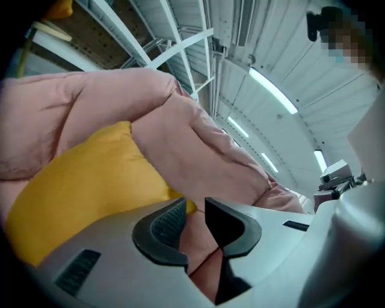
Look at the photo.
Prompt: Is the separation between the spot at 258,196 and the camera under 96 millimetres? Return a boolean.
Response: False

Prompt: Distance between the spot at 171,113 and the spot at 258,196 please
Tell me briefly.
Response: About 298 millimetres.

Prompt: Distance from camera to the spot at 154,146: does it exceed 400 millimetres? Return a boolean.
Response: False

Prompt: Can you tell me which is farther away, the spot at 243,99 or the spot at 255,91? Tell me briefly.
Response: Looks like the spot at 243,99.

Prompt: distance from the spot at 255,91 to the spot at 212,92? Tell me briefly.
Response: Roughly 1708 millimetres.

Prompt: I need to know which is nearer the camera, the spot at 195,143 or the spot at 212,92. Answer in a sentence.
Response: The spot at 195,143 is closest.

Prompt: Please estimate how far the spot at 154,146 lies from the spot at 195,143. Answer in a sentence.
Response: I get 92 millimetres.

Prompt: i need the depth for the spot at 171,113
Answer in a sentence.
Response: The depth is 215 millimetres.

